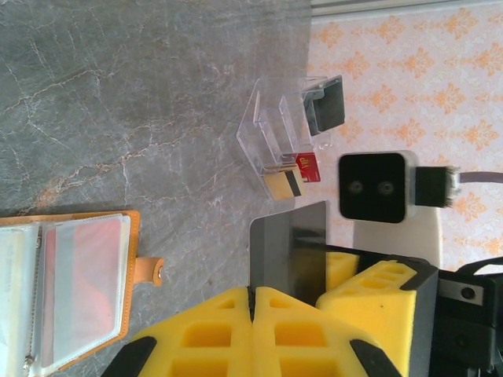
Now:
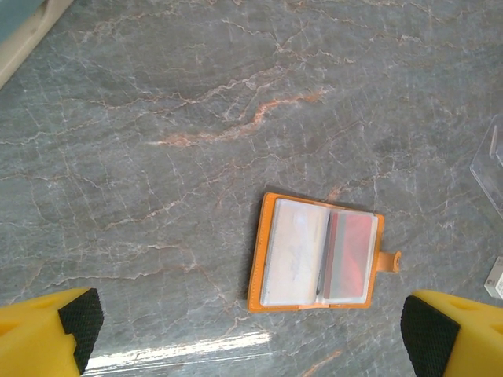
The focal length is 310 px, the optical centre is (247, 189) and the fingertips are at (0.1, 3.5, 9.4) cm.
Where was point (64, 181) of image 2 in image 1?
out of view
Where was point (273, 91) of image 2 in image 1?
out of view
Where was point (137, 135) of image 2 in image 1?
out of view
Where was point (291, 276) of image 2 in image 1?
out of view
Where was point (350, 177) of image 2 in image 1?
[79, 162]
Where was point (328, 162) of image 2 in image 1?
[29, 141]
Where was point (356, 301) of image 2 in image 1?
[105, 340]
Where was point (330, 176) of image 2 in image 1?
[37, 165]
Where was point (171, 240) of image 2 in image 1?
out of view
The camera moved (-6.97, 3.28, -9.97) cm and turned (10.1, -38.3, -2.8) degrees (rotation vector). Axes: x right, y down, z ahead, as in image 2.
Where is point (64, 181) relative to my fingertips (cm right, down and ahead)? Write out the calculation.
Same point in image 1: out of view, so can't triangulate
Estimated depth ≈ 20.9 cm
Right of the camera ≈ -12.5 cm
Down from the camera ≈ -0.5 cm
From the fingertips = (right, down, depth) − fingertips = (-12.5, -0.5, 20.9) − (0.1, 3.5, 9.4) = (-12.6, -4.0, 11.5) cm
Would closing now pinch that exact spot? no
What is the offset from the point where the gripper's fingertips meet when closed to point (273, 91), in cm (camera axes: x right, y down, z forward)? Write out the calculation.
Same point in image 1: out of view, so can't triangulate
Estimated depth ≈ 28.1 cm
Right of the camera = (x − centre x) × depth / focal length = (273 − 247) × 28.1 / 310 = 2.4 cm
Down from the camera = (y − centre y) × depth / focal length = (91 − 189) × 28.1 / 310 = -8.9 cm
From the fingertips = (right, down, depth) − fingertips = (2.4, -8.9, 28.1) − (0.1, 3.5, 9.4) = (2.3, -12.4, 18.7) cm
Would closing now pinch that exact spot? no
